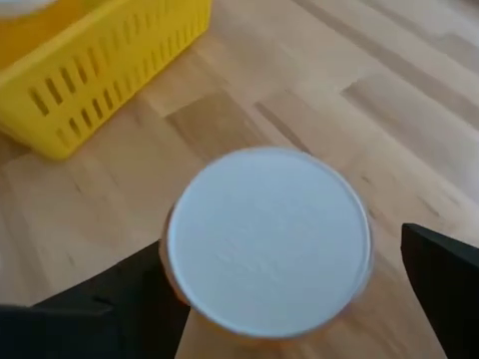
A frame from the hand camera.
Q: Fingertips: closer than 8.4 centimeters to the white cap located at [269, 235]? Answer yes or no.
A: Yes.
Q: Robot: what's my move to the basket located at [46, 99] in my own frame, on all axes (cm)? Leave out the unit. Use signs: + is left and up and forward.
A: [9.7, 4.1, 2.8]
